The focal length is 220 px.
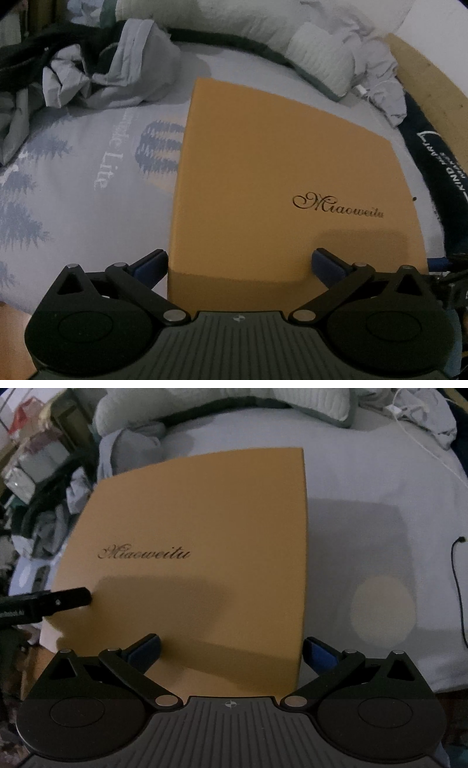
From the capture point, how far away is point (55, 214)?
0.684 ft

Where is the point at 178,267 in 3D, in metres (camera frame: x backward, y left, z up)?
(-0.120, 0.036, -0.039)

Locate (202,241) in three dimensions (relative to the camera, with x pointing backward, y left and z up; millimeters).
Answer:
(-130, 23, -25)

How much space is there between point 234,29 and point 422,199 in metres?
0.77

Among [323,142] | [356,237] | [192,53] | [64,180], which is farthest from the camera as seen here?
[192,53]

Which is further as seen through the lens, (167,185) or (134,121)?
(134,121)

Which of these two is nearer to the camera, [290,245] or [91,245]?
[290,245]

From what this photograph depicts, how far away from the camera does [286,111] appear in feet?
0.67

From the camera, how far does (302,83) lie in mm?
596

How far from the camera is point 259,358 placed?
1.65 inches

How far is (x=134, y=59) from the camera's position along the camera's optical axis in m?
0.27

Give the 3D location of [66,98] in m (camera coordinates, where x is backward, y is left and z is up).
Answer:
(-0.249, 0.292, 0.170)

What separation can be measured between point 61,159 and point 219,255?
0.30 metres

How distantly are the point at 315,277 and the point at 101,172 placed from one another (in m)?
0.29

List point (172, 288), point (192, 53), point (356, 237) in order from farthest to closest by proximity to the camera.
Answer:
point (192, 53), point (356, 237), point (172, 288)

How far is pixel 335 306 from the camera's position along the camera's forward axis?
0.203ft

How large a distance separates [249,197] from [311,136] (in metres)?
0.10

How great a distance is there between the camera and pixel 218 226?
0.14m

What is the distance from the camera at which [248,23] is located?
0.48m

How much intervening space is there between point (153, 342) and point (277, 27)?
0.72 meters

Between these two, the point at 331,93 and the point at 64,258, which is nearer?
the point at 64,258

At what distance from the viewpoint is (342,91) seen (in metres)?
0.56

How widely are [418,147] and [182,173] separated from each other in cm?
94.0
